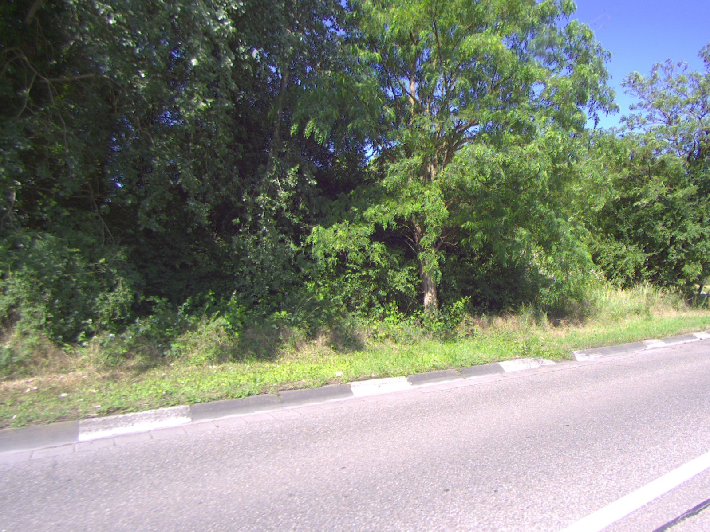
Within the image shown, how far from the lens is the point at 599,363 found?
7601 millimetres

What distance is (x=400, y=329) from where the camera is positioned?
32.7 ft

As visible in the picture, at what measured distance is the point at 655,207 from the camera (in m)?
19.9

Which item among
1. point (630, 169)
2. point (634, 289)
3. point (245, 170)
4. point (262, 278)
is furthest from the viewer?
point (630, 169)

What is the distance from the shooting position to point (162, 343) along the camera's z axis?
822cm

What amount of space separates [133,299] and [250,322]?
9.59 ft

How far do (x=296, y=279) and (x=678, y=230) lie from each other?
1755cm

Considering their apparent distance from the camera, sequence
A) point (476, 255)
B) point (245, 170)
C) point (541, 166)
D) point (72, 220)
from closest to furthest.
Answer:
point (72, 220), point (541, 166), point (245, 170), point (476, 255)

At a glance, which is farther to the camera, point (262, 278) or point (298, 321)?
point (262, 278)

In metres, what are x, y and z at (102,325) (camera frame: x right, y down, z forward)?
(-4.70, 1.07, 8.34)

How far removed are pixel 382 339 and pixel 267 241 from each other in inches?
141

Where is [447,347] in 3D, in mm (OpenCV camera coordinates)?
(1764, 1498, 8281)

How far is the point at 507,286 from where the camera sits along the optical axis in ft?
50.7

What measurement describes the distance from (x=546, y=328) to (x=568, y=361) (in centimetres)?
348

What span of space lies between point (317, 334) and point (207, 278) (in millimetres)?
4343

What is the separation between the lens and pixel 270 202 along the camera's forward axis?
42.1ft

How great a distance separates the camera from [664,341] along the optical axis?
413 inches

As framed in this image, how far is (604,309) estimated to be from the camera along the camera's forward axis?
14223mm

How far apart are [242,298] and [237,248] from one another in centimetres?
138

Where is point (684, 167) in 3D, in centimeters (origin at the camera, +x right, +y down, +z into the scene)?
(1549, -447, 1996)

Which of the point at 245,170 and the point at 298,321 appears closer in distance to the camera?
the point at 298,321

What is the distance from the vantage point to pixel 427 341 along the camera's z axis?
9296mm
